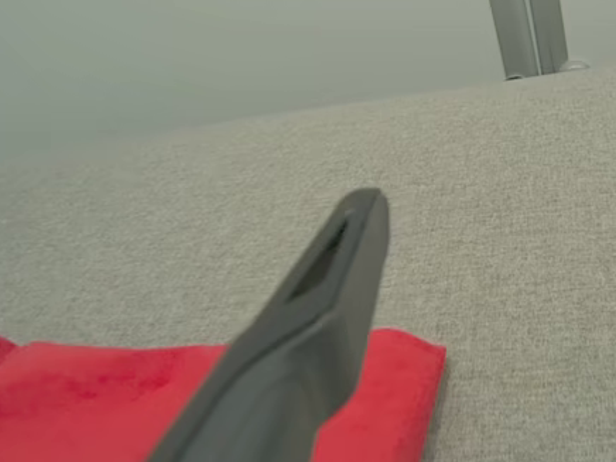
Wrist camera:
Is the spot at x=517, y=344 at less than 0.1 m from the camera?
no
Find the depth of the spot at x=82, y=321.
0.356 m
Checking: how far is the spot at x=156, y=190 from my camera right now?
0.451 m
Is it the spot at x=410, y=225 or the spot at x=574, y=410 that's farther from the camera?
the spot at x=410, y=225
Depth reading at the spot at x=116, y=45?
0.873 m
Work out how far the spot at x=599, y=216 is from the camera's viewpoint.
0.285 m
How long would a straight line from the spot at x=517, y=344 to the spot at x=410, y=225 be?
0.094 m
